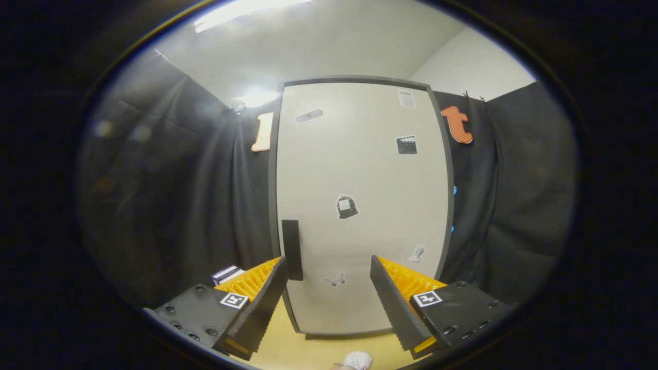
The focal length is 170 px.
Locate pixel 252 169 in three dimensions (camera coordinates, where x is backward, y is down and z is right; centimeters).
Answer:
(-91.5, -14.9, -48.4)

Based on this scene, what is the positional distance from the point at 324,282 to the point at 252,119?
1135 millimetres

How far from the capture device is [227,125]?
0.868m

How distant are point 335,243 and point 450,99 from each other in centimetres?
105.1

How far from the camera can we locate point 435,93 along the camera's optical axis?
2.214 feet

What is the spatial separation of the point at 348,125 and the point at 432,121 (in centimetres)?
18.8

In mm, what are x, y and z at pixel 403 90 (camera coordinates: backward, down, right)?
(-293, -265, 159)

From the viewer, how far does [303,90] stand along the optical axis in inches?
11.99

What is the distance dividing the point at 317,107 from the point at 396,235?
0.325m

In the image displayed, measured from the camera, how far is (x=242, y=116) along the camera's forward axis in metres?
0.960

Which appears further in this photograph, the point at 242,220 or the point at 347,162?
the point at 242,220

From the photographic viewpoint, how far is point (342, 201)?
0.961 feet

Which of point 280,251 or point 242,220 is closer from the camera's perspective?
point 280,251

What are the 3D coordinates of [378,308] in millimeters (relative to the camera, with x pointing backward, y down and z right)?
(-291, 311, 104)

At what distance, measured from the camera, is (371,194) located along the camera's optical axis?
291 mm

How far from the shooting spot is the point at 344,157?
0.294m

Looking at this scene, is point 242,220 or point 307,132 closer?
point 307,132

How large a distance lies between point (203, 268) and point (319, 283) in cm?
71.6

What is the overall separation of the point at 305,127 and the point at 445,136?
0.963 feet

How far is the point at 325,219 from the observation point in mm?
294

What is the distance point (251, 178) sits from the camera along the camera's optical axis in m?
0.912
